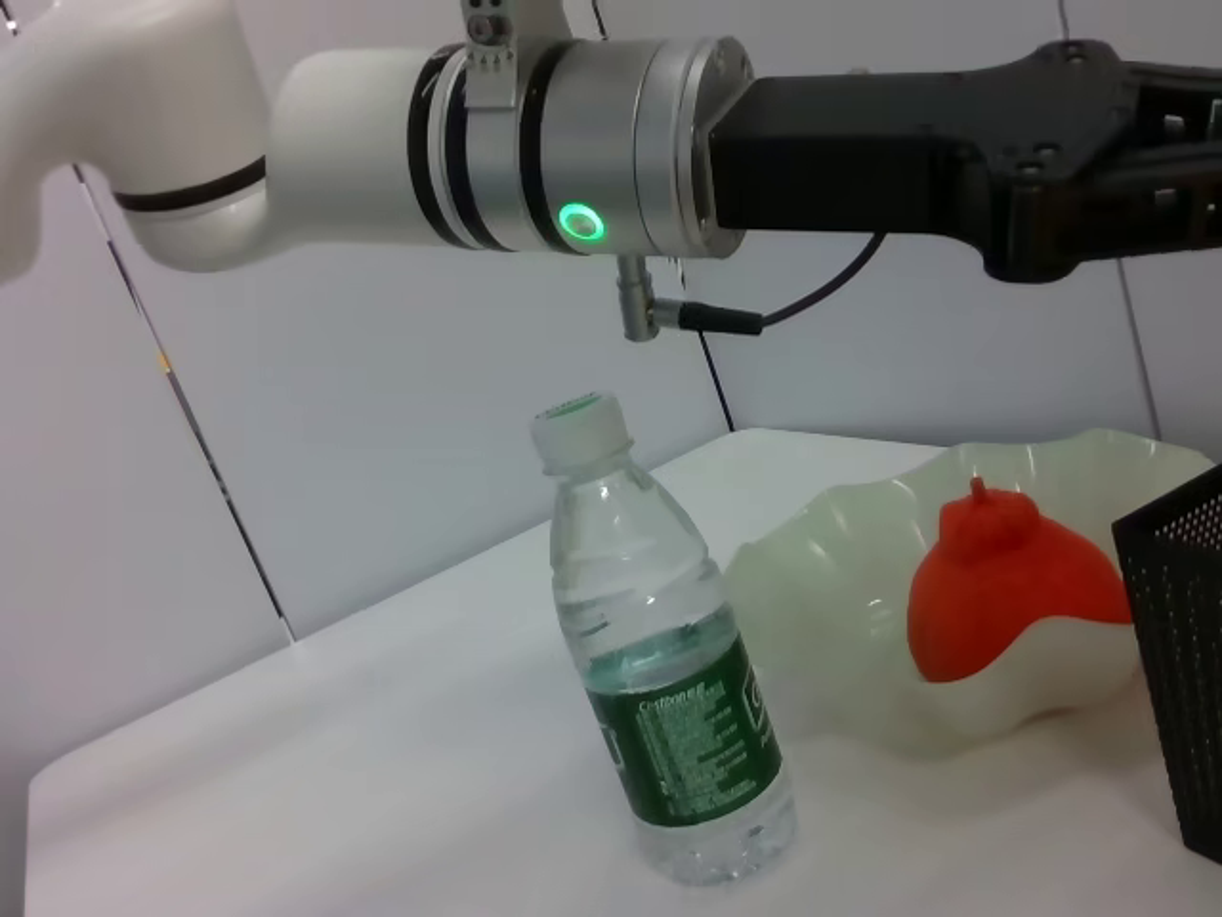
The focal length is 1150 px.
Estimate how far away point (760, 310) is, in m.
0.893
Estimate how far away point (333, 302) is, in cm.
83.4
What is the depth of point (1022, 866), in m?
0.370
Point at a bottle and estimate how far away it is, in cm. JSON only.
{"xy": [646, 619], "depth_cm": 38.3}
